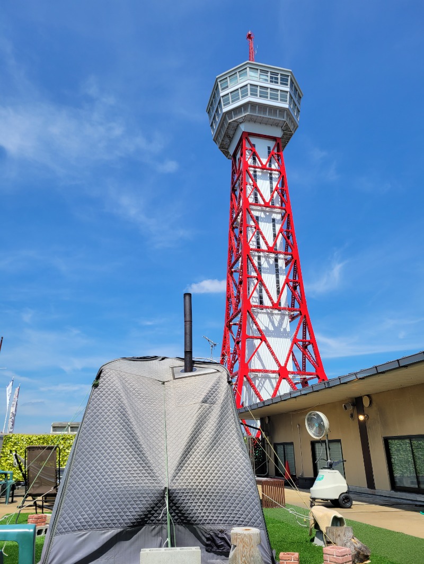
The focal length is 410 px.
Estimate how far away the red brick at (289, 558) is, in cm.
471.1
